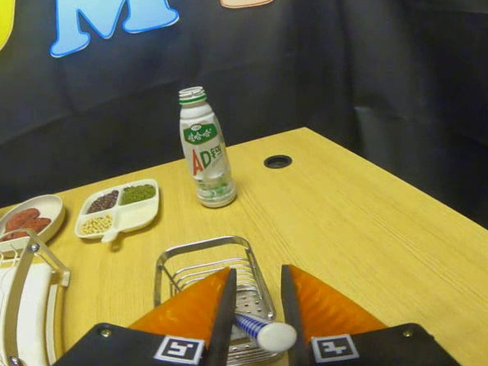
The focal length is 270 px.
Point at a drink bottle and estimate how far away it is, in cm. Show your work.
Pixel: (207, 151)
Endpoints: (183, 152), (225, 142)
Apparent size = √((225 - 183)² + (152 - 142)²) = 43 px
Actual size ≈ 5.9 cm
Depth = focal length · actual size / apparent size = 270 · 5.9 / 43 = 37.0 cm
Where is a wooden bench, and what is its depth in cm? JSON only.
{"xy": [387, 245], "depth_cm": 26.5}
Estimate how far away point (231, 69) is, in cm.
68.8
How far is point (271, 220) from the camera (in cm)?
35.3
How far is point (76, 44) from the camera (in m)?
0.495
